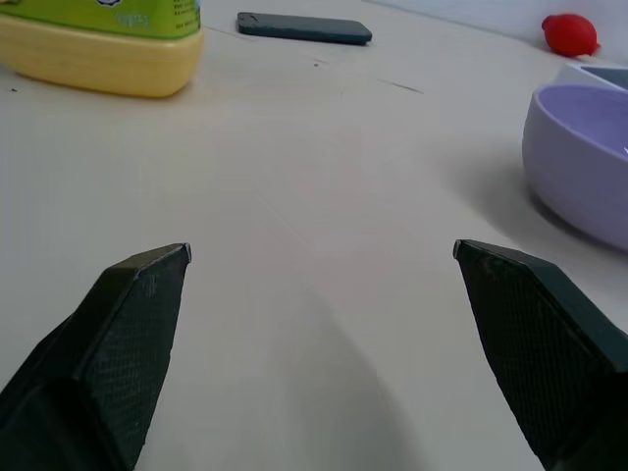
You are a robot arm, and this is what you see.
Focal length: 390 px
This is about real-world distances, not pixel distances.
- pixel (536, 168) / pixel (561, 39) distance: 53.2 cm
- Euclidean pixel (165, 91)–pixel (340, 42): 26.4 cm
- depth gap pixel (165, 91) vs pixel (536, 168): 4.8 cm
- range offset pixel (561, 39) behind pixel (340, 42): 14.2 cm
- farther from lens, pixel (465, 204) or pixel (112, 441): pixel (465, 204)
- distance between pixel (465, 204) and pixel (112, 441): 21.0 cm
